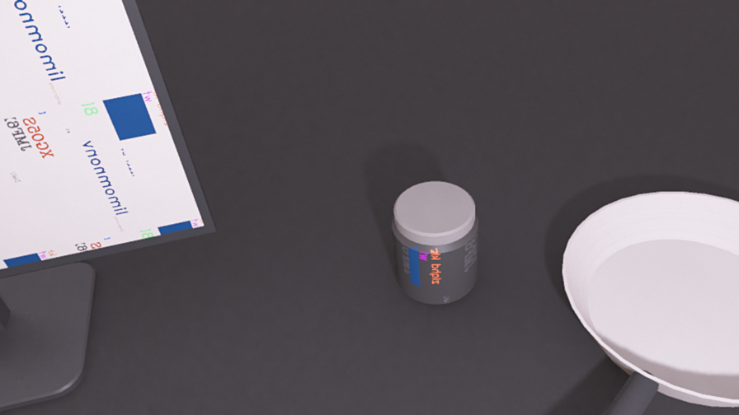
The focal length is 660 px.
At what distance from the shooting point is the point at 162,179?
1.863ft

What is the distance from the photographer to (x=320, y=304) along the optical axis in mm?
658

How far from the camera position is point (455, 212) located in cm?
59.5

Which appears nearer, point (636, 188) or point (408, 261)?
point (408, 261)

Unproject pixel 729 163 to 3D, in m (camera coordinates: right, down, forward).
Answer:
(0.413, -0.051, 0.755)

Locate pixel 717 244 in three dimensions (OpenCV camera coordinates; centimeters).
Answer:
(34.8, 3.8, 65.9)

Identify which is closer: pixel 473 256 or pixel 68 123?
pixel 68 123

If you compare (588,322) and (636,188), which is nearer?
(588,322)

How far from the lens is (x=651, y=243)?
2.201ft

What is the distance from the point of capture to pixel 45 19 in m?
0.46

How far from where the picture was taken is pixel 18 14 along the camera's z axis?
45.3 centimetres

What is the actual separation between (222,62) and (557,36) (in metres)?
0.52

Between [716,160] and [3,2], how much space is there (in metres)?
0.73

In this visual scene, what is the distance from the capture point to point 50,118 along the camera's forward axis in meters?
0.51

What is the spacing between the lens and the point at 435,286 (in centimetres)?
61.9

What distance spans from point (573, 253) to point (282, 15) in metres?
0.73

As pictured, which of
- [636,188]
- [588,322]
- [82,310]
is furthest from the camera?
[636,188]

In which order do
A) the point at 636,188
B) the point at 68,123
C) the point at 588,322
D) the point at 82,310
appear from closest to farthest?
the point at 68,123, the point at 588,322, the point at 82,310, the point at 636,188

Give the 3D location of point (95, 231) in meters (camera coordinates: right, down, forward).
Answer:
(-0.246, 0.022, 0.589)

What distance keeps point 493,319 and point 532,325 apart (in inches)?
1.41

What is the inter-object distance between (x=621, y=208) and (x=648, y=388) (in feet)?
0.69

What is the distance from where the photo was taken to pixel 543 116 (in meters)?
0.85

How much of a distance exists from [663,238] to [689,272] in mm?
48
